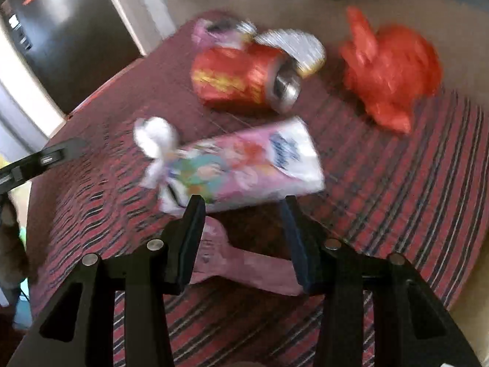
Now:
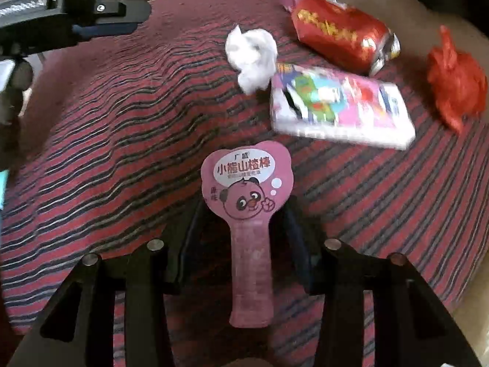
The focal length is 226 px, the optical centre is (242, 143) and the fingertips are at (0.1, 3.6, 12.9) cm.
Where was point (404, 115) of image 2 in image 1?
[307, 155]
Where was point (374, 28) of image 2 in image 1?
[257, 64]
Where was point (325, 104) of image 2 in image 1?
[201, 186]
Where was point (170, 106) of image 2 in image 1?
[111, 208]
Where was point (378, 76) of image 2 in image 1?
[296, 104]
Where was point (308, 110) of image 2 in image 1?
[188, 197]
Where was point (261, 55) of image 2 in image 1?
[157, 146]
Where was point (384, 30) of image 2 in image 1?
[270, 58]
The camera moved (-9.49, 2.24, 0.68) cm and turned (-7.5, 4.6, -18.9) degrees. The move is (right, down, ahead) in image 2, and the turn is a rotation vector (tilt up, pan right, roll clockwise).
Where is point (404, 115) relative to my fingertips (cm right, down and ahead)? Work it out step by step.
In image 1: (307, 155)
Lens distortion: too large to triangulate
Estimated depth ≈ 13.8 cm
Right of the camera ≈ 12.2 cm
Down from the camera ≈ -2.1 cm
Offset = (right, down, depth) − fingertips = (12.2, -2.1, 13.8) − (0.1, 3.6, 12.9) = (12.1, -5.7, 0.9) cm
Between the fingers? no
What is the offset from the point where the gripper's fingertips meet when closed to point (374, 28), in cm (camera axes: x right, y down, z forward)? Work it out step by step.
In image 1: (257, 64)
Lens distortion: too large to triangulate
Estimated depth ≈ 16.1 cm
Right of the camera ≈ 12.0 cm
Down from the camera ≈ -10.5 cm
Offset = (right, down, depth) − fingertips = (12.0, -10.5, 16.1) − (0.1, 3.6, 12.9) = (11.9, -14.1, 3.2) cm
Between the fingers? no
